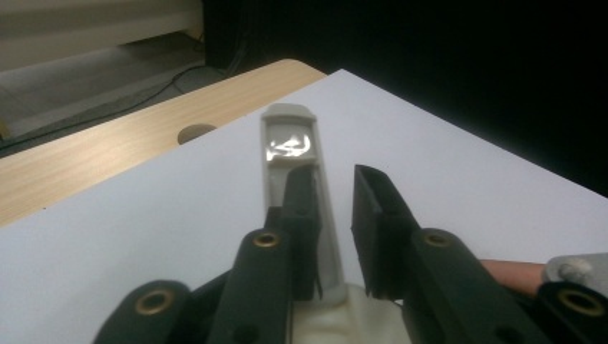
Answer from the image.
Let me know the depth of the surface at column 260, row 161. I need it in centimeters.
30.2 centimetres
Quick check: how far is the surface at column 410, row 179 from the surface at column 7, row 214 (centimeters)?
35.4 centimetres
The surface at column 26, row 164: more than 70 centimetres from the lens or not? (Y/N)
N
